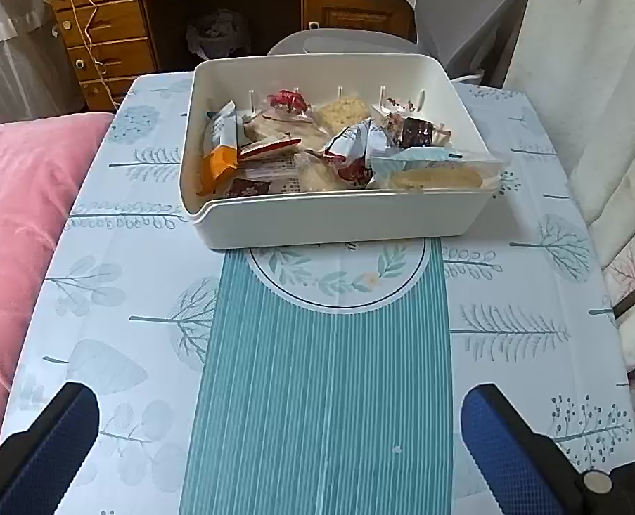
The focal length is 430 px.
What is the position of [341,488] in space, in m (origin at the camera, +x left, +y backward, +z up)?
(-0.024, -0.329, -0.194)

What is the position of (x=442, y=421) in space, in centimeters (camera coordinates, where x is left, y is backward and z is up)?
(-11.7, -36.4, -14.8)

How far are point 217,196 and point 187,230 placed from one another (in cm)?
5.9

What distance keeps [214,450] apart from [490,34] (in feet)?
2.619

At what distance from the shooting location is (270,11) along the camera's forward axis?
1602mm

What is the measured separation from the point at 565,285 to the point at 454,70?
19.23 inches

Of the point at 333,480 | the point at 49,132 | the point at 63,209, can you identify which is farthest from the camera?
the point at 49,132

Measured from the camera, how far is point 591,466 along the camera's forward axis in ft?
1.102

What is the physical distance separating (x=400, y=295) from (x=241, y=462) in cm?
22.3

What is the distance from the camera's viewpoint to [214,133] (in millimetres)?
479

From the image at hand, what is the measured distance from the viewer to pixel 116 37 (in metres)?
1.201

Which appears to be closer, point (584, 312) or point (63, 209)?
point (584, 312)

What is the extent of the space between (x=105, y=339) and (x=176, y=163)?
0.245 m

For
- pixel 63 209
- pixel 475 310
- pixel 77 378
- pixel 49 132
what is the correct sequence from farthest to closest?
pixel 49 132 → pixel 63 209 → pixel 475 310 → pixel 77 378

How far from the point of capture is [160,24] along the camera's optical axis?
4.168ft

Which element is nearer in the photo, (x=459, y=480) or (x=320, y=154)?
(x=459, y=480)

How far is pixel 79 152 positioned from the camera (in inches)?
28.05

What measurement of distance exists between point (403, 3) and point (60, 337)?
4.104 ft

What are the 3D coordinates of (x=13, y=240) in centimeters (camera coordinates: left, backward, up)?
(51.5, -60.5, 3.1)

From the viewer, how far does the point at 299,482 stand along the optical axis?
0.330 metres

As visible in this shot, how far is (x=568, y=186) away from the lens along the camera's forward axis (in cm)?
53.7

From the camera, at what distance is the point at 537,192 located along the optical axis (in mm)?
526

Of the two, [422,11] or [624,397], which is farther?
[422,11]
